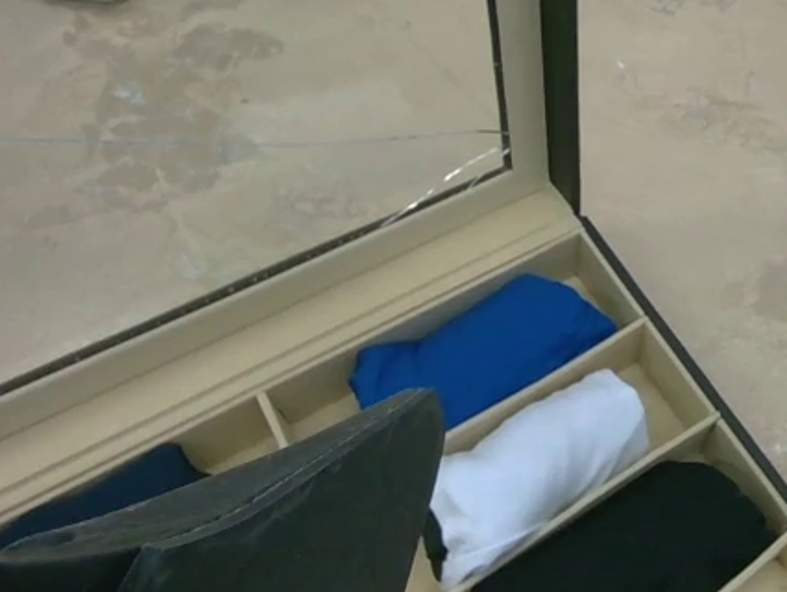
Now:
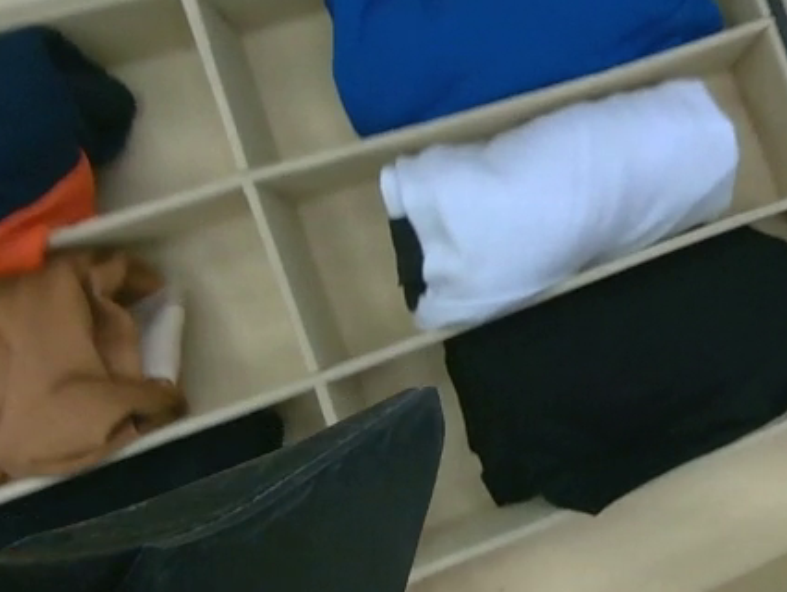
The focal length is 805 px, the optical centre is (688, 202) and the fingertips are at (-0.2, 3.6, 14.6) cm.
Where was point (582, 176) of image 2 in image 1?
[540, 447]
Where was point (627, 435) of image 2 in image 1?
out of view
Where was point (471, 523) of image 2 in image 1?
out of view
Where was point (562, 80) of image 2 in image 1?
[516, 391]
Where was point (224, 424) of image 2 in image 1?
out of view
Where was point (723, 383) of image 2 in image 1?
[671, 569]
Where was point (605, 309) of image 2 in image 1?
[577, 540]
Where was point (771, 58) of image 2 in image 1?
[653, 341]
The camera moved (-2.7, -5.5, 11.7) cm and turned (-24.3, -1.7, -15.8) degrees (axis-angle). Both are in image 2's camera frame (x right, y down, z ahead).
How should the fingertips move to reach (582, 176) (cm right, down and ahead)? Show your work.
Same point in image 1: (540, 447)
Lens distortion: small
With the camera's turn undone = (540, 447) rotated by (24.3, 1.7, 15.8) degrees = (555, 57)
Shift in y = 57 − 176 = -119 px
Pixels from centre = 57 − 202 = -145 px
Depth = (focal length × move down − pixels from centre × move ahead) ÷ shift = (805 × (-5.5) − (-145) × 11.7) ÷ (-119) = (-4427.5 − (-1696.5)) ÷ (-119) = -2731 ÷ (-119) = 22.9 cm
Right of the camera = (x − centre x) × depth ÷ focal length = (582 − 688) × 22.9 ÷ 805 = -3.0 cm
Down from the camera = (y − centre y) × depth ÷ focal length = (176 − 202) × 22.9 ÷ 805 = -0.7 cm
From the fingertips = (right, down, depth) − fingertips = (-3.0, -0.7, 22.9) − (-0.2, 3.6, 14.6) = (-2.8, -4.3, 8.3) cm
Between the fingers? no
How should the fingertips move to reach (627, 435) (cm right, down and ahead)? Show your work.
Same point in image 1: out of view, so can't triangulate
Depth by eye ≈ 22.9 cm
Right of the camera = (x − centre x) × depth ÷ focal length = (627 − 688) × 22.9 ÷ 805 = -1.7 cm
Down from the camera = (y − centre y) × depth ÷ focal length = (435 − 202) × 22.9 ÷ 805 = 6.6 cm
From the fingertips = (right, down, depth) − fingertips = (-1.7, 6.6, 22.9) − (-0.2, 3.6, 14.6) = (-1.5, 3.0, 8.3) cm
Between the fingers? no
